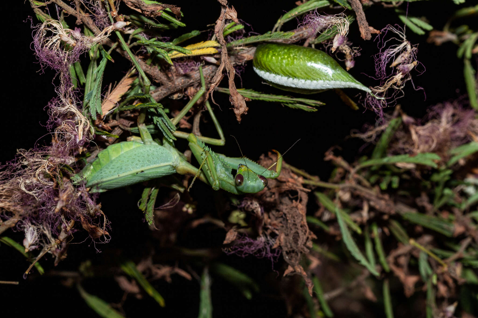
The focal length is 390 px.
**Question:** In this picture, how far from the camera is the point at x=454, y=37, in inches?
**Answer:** 4.9 in

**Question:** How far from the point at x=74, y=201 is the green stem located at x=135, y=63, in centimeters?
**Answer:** 3.2 cm

